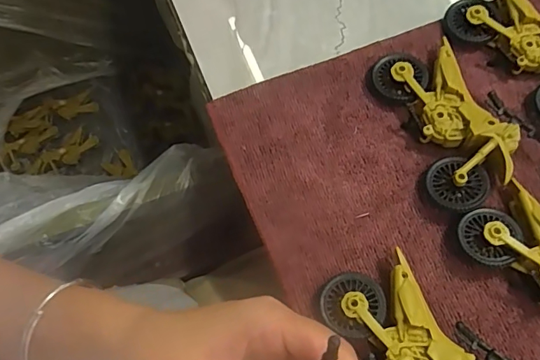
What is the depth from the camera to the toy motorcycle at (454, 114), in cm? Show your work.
Edge pixels: (403, 57), (463, 211)
Actual span across the line of sight ≈ 10.4 cm
Apparent span = √((463 − 403)² + (211 − 57)²) = 165 px
Focal length ≈ 470 px
Distance from the camera = focal length × actual span ÷ apparent span = 470 × 10.4 ÷ 165 = 29.6 cm
